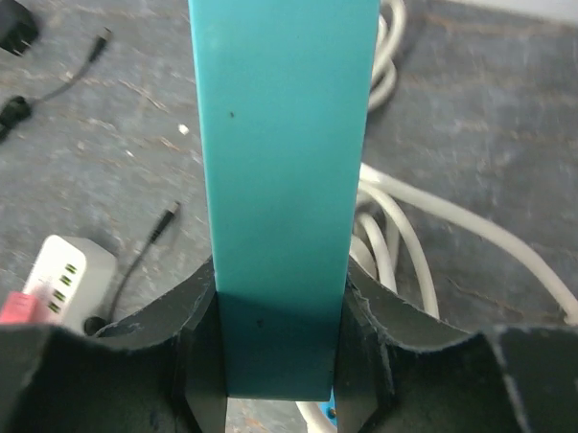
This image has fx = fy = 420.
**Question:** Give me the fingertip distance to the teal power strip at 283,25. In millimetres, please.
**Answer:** ~93 mm

